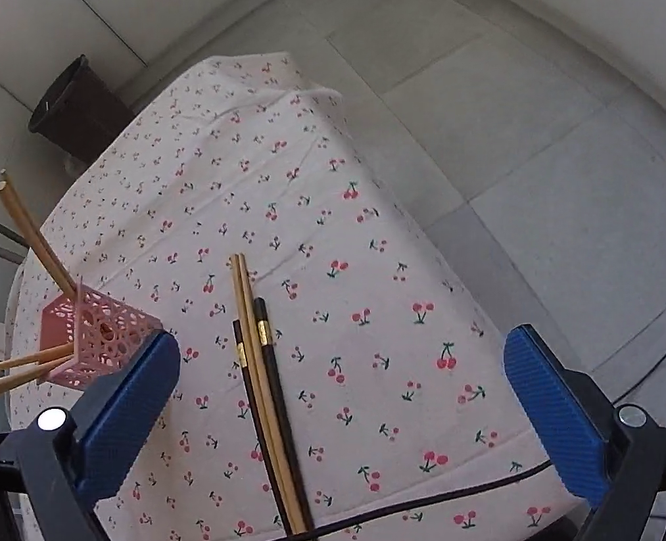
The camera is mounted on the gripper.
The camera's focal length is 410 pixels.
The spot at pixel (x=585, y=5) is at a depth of 0.430 m.
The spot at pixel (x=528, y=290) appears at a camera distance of 0.489 m.
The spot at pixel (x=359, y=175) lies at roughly 0.336 m from the camera.
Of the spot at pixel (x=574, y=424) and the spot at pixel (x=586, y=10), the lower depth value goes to the spot at pixel (x=574, y=424).
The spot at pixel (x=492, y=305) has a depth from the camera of 0.507 m.
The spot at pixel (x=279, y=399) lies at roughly 0.286 m from the camera.
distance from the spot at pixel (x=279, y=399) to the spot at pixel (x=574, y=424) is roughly 0.241 m
